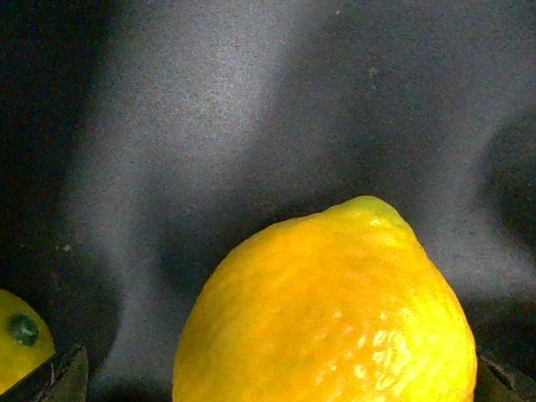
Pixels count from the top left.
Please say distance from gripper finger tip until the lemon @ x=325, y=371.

22mm

